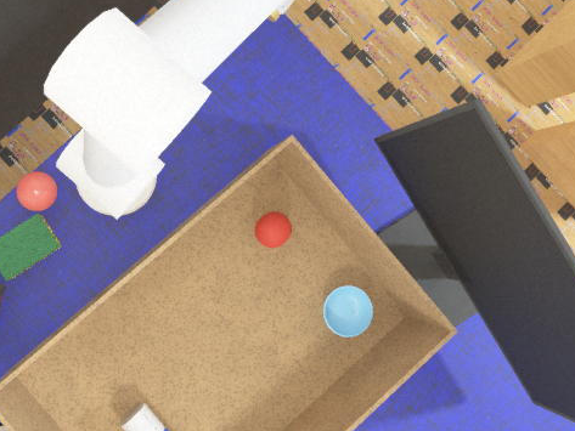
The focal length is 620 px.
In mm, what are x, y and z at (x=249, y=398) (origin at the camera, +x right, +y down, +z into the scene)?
(-69, 322, 1108)

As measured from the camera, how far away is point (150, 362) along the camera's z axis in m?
1.07

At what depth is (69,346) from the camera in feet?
3.40

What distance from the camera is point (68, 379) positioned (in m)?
1.04

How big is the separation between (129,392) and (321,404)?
331mm

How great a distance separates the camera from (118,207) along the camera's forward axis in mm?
839

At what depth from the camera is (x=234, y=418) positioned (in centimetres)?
110.1

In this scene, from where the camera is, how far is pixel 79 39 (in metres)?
0.51

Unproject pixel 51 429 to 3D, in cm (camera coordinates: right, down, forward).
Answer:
(-38.6, 35.1, 99.1)

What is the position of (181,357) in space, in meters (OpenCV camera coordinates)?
(-0.186, 0.249, 1.081)

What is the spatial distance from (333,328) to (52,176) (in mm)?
561

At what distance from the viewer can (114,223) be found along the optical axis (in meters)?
1.06

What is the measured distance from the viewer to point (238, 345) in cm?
110.5

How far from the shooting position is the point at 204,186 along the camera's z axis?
1099mm
